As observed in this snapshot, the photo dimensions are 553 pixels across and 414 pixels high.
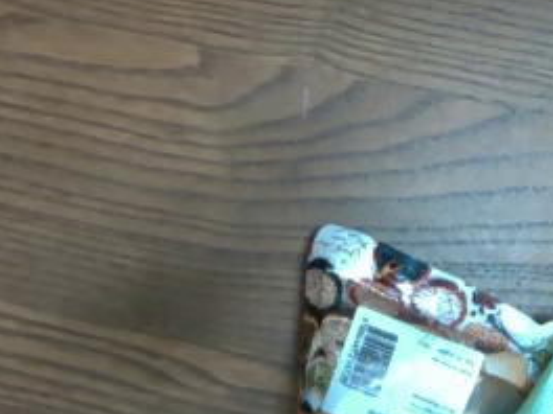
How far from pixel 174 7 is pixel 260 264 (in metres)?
0.116

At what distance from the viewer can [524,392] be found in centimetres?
23.8

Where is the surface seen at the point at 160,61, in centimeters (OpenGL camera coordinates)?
(-4.9, 6.1, -29.2)

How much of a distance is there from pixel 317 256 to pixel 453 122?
0.080 meters

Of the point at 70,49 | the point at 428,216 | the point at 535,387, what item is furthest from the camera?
the point at 70,49

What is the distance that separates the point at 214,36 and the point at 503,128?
12.6cm

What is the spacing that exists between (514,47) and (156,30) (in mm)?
150

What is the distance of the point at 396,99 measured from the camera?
0.281 meters

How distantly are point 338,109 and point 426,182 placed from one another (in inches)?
1.86

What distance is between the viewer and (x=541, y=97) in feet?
0.907

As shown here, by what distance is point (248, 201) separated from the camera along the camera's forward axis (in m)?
0.282

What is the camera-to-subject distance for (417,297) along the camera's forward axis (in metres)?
0.249

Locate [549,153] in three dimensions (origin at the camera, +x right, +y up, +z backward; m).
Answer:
(0.111, 0.022, -0.274)

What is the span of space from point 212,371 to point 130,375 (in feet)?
0.111

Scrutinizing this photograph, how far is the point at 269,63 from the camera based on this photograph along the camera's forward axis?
28.8 cm

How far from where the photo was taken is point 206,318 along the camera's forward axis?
0.279m

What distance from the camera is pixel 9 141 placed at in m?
0.294

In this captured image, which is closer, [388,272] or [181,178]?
[388,272]

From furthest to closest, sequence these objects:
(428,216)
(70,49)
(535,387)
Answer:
1. (70,49)
2. (428,216)
3. (535,387)

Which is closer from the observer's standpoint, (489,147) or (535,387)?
(535,387)

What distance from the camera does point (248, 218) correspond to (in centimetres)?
28.2

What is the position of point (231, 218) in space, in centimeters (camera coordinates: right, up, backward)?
(-1.8, -0.5, -28.2)

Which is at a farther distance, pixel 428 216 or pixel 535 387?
pixel 428 216
